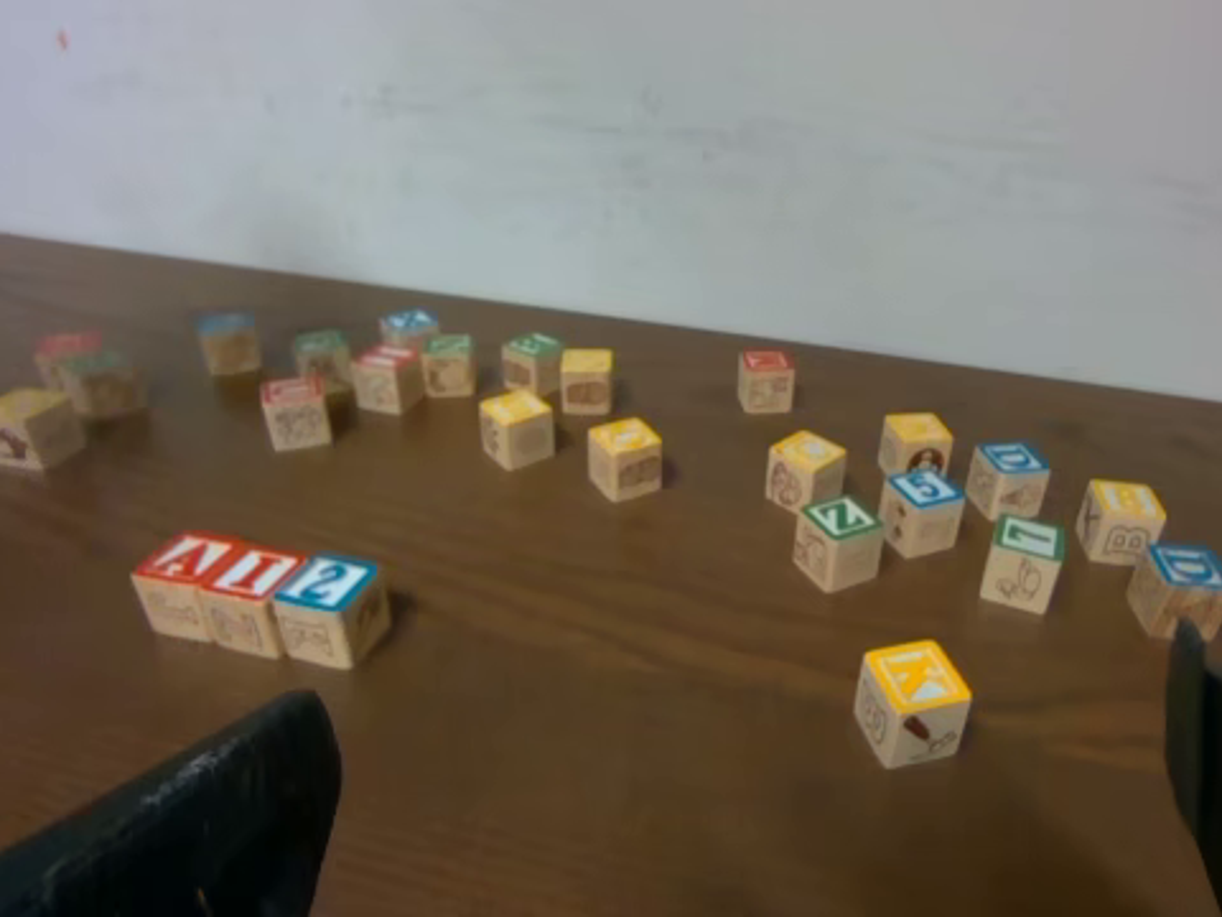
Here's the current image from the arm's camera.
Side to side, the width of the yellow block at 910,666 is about 0.029 m.
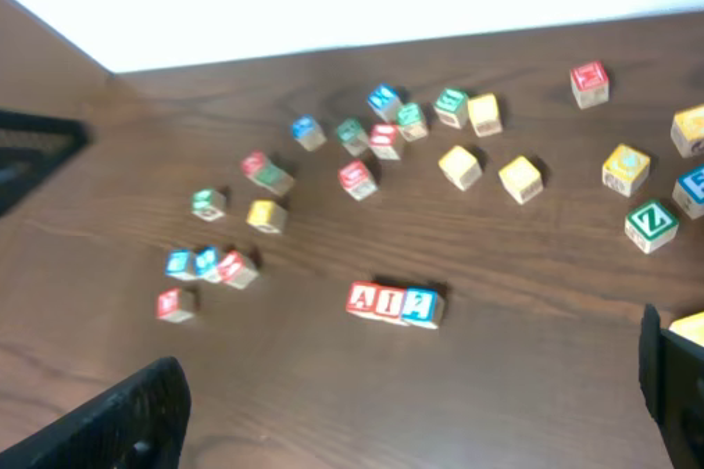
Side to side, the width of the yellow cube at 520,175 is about 0.033 m.
